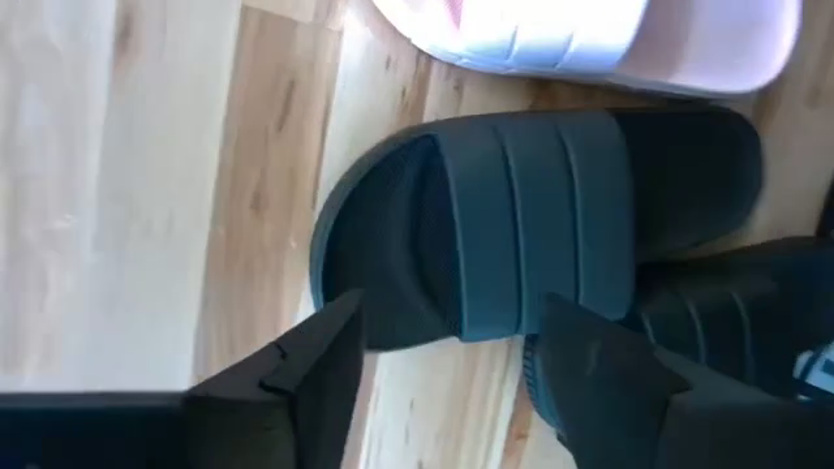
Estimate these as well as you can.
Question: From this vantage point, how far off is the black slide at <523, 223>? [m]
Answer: 0.174

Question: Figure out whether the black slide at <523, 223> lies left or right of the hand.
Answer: right

